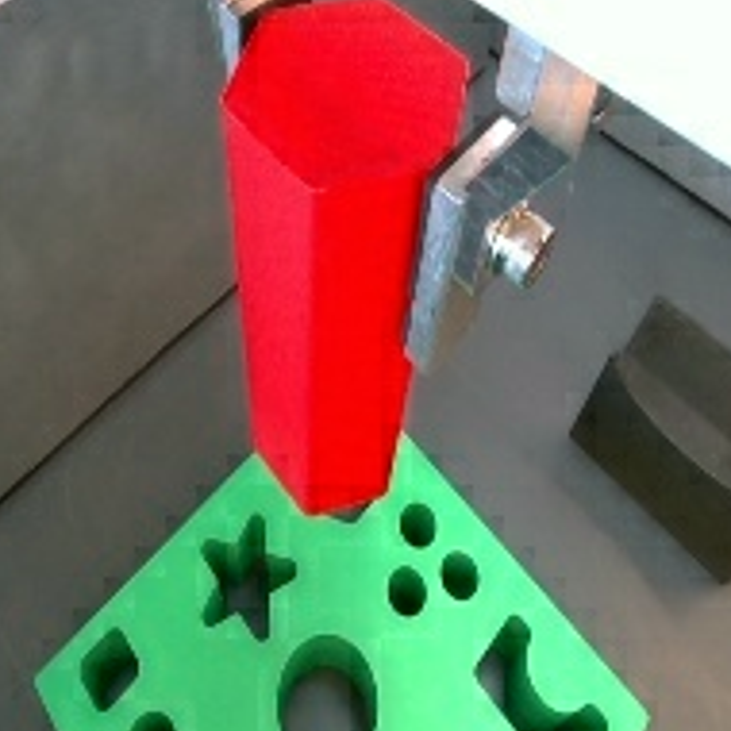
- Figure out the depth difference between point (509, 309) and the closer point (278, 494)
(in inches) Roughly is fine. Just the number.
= 6
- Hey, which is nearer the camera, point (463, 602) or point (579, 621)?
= point (463, 602)
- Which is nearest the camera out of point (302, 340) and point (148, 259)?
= point (302, 340)
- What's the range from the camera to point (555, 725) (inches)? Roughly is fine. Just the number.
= 13
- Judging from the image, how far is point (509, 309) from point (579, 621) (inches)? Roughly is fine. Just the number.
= 7
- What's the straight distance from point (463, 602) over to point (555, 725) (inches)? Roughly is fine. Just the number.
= 3
